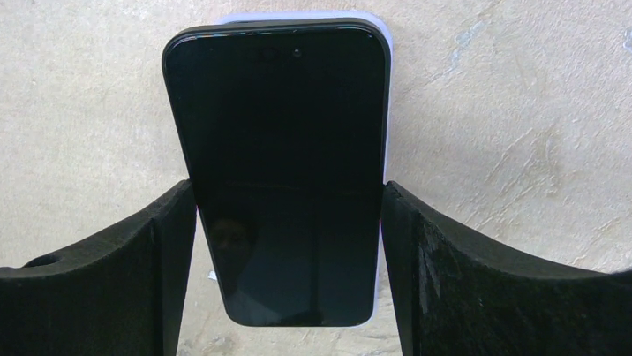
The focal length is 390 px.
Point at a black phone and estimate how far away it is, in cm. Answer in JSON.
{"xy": [277, 84], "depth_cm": 12.9}
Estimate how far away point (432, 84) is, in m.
0.16
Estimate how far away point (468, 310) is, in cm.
7.5
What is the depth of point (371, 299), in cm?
17.8
